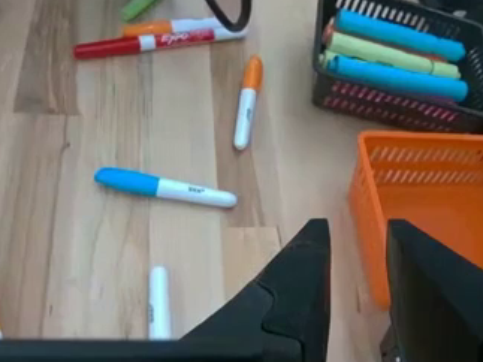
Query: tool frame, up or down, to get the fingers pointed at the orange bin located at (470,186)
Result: In the gripper's own frame, the vertical direction toward the orange bin located at (470,186) is down.
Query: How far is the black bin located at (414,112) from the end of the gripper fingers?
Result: The gap from the gripper tips to the black bin located at (414,112) is around 28.9 cm.
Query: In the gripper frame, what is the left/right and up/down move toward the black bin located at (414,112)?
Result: The in-plane displacement from the gripper axis to the black bin located at (414,112) amounts to 7.1 cm right and 5.1 cm down.
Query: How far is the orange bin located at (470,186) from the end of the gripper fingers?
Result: The gap from the gripper tips to the orange bin located at (470,186) is around 30.3 cm.
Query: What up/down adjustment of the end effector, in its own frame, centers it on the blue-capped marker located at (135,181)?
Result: The gripper's vertical error to the blue-capped marker located at (135,181), expressed in its own frame, is 6.8 cm down.
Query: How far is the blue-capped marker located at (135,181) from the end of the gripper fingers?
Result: The gap from the gripper tips to the blue-capped marker located at (135,181) is around 22.7 cm.
